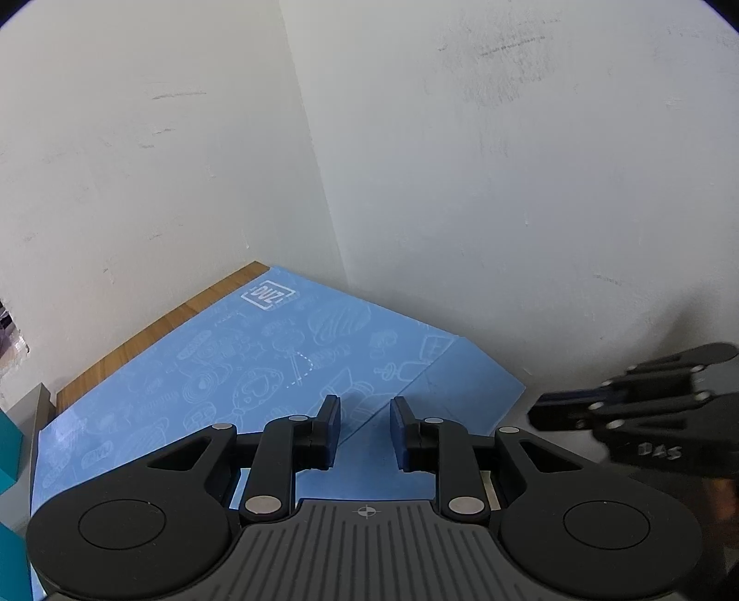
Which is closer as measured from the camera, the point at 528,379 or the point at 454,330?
the point at 528,379

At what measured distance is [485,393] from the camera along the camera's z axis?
18.0 centimetres

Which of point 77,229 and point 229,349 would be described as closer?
point 229,349

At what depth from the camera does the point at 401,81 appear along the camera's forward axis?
35.4cm

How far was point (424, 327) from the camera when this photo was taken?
0.227 metres

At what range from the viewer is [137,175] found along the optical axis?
1.251ft

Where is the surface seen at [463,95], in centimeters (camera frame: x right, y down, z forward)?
(10.7, -24.8, 31.0)

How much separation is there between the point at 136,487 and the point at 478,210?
42.2 centimetres

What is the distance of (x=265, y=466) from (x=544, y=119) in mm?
358

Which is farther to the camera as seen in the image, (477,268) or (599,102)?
(477,268)

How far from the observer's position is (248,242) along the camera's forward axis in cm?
54.5

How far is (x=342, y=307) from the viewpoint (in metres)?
0.268

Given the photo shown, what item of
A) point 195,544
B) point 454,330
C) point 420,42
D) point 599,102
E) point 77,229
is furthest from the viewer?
point 454,330

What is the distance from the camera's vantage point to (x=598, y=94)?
205 mm

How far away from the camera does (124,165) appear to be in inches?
14.26

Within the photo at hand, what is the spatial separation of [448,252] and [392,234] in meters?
0.111

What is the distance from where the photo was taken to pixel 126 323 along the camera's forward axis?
0.443 metres

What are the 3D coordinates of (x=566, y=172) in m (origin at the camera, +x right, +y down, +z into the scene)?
(0.198, -0.148, 0.280)

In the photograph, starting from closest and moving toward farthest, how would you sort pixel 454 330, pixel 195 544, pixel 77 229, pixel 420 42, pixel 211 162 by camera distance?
pixel 195 544 → pixel 420 42 → pixel 77 229 → pixel 211 162 → pixel 454 330

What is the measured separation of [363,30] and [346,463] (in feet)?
1.588

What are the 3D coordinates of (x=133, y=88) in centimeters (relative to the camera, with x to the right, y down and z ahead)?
(-33.0, -32.9, 31.9)

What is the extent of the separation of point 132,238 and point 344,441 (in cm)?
45.4

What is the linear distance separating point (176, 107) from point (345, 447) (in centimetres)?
50.8
